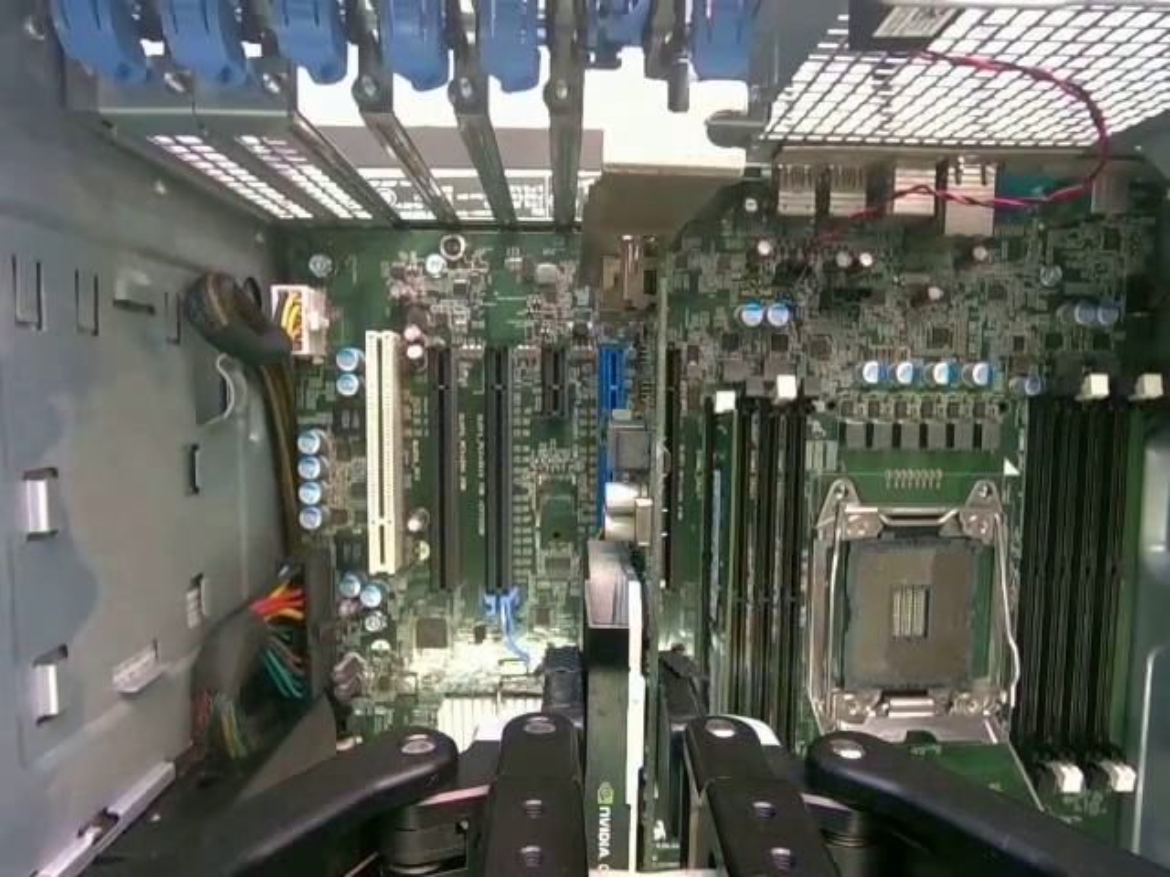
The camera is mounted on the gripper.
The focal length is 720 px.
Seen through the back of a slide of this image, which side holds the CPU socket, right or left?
left
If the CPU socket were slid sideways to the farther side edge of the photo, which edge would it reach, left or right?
left
